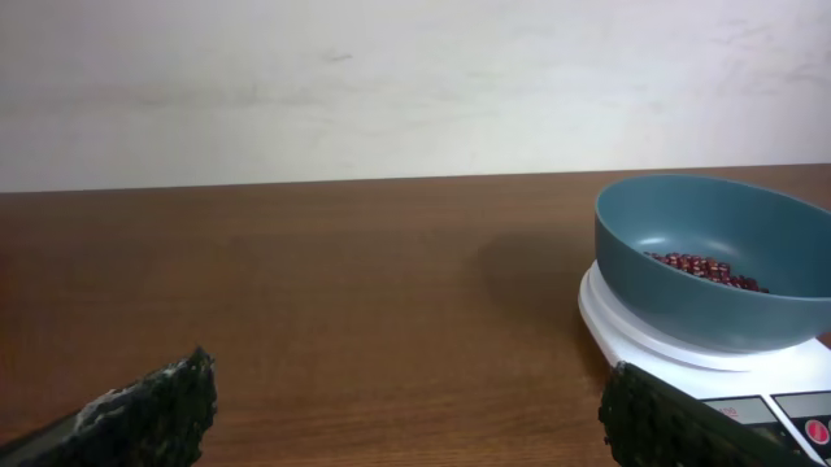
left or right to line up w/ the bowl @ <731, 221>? right
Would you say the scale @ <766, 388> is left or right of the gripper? right
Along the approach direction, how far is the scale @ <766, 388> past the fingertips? 12.8 cm
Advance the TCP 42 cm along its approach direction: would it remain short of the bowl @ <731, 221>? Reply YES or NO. NO
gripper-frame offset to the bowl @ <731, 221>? right by 26.5 cm, down by 7.2 cm, forward by 25.0 cm
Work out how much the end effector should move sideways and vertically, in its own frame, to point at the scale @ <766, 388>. right by 22.7 cm, down by 13.6 cm
